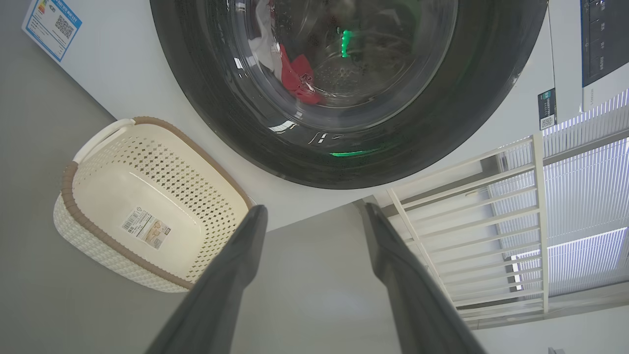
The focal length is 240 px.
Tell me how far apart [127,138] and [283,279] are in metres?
0.566

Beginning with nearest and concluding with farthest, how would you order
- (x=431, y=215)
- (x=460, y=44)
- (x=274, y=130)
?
(x=460, y=44) → (x=274, y=130) → (x=431, y=215)

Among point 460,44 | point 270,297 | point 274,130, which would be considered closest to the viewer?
point 460,44

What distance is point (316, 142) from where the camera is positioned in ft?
1.390

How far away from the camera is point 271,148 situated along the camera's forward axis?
1.377 feet

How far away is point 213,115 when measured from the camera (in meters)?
0.395

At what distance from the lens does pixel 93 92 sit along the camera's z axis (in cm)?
40.7

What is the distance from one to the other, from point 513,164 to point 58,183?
6.009ft

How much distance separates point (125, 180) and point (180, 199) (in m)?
0.110

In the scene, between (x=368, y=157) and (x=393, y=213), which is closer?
(x=368, y=157)

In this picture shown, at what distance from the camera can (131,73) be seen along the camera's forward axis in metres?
0.383

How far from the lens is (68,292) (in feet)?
1.065

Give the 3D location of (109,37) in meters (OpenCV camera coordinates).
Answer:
(-0.316, -0.234, 0.347)

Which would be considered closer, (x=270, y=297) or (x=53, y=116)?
(x=53, y=116)

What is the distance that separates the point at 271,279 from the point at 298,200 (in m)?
0.337

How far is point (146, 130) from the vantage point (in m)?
0.391

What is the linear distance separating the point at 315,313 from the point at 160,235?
2.004ft

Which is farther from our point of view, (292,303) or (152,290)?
(292,303)

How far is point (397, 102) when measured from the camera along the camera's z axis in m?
0.384

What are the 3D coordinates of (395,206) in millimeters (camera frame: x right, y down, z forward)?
(541, 119, 1615)

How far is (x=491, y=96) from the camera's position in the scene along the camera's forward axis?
1.003 ft

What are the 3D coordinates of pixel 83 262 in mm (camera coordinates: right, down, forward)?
(-356, 112, 352)

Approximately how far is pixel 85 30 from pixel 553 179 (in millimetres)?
2027
